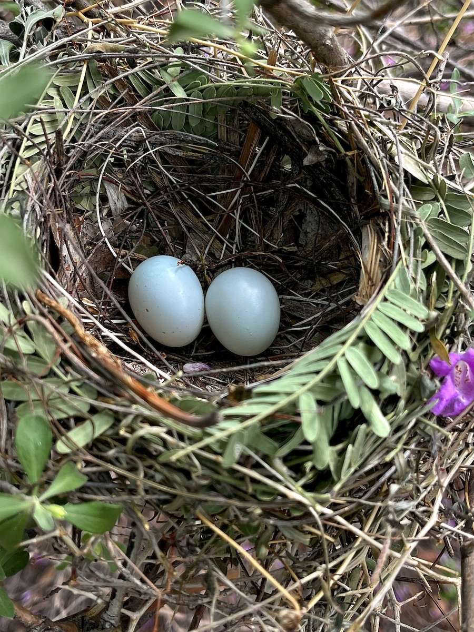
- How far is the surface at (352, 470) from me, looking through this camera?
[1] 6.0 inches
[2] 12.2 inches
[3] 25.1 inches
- [1] 6.0 inches
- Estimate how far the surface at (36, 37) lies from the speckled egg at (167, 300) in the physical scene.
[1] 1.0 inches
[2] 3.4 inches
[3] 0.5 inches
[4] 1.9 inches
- [2] 3.4 inches
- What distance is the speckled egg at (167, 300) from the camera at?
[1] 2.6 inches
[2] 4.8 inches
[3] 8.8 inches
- [3] 8.8 inches
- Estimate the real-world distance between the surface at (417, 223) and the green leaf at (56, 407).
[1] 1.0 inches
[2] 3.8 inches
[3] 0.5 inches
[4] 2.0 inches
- [2] 3.8 inches
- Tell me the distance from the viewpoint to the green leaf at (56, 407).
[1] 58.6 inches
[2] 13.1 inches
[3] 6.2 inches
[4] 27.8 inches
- [3] 6.2 inches
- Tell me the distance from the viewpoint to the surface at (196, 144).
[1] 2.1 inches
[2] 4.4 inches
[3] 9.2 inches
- [3] 9.2 inches
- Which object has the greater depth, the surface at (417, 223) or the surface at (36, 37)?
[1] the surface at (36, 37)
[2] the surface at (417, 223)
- [1] the surface at (36, 37)
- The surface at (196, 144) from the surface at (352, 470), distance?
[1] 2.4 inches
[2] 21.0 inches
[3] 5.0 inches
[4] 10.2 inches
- [3] 5.0 inches
